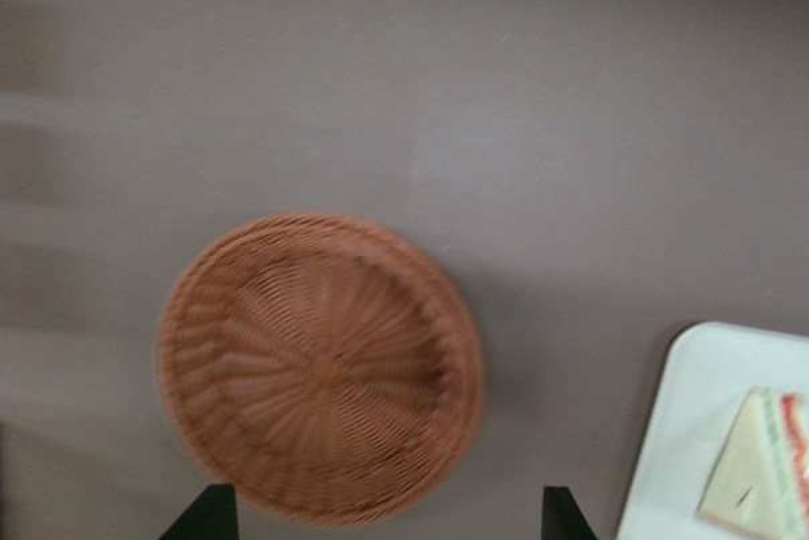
Left or right: which way must the jaws travel to line up with the basket at (320, 366)?
left
Along the approach vector, what's the offset from the TCP to the basket at (320, 366)? (in cm) Say it as you would aloud.
thirty-four centimetres
